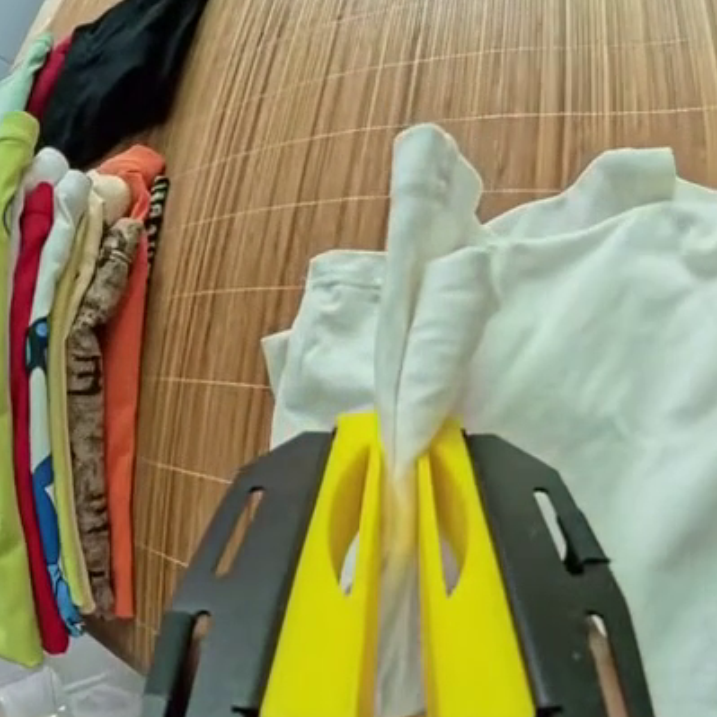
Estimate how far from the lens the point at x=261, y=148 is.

0.386 m.

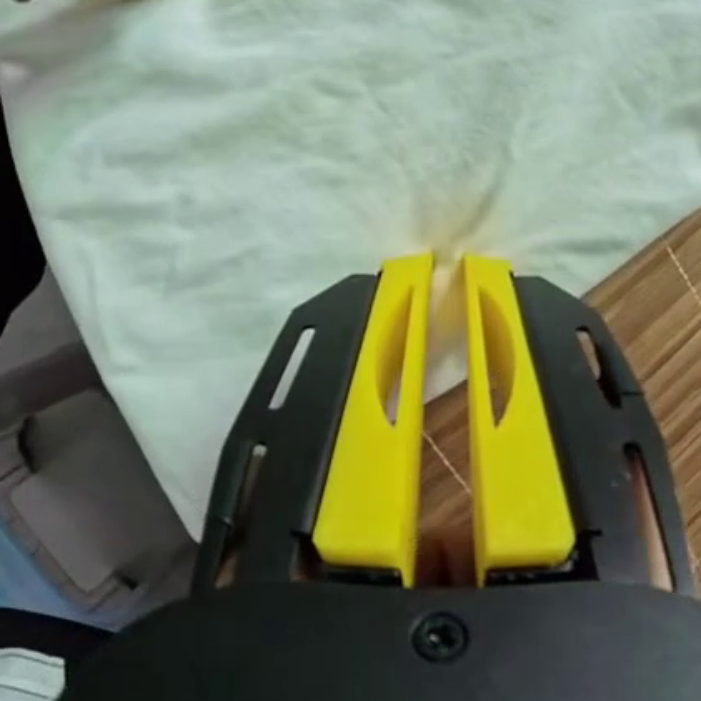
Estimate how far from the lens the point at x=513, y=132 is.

0.155 m.

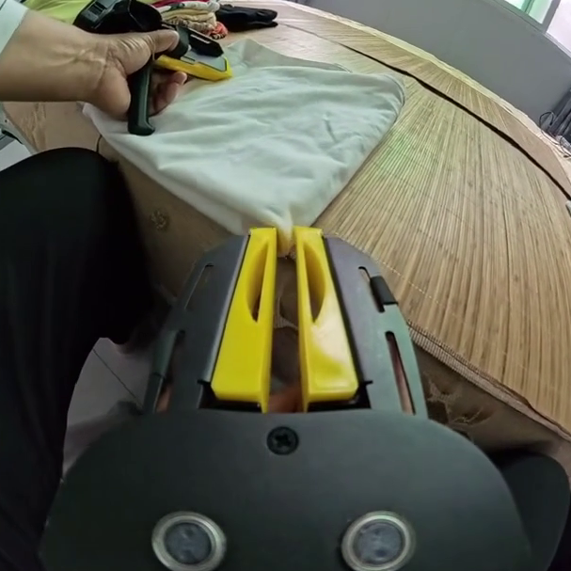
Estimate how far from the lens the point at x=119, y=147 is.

0.210 m.

